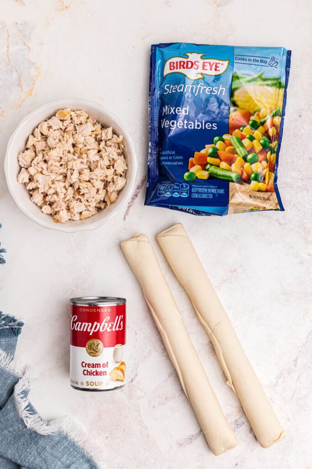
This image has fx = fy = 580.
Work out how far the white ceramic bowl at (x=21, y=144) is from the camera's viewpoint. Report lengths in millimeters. 659 mm
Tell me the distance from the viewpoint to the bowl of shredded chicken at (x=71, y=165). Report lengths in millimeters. 651 mm
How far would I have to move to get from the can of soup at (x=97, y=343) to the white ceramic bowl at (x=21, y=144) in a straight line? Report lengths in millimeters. 240 mm
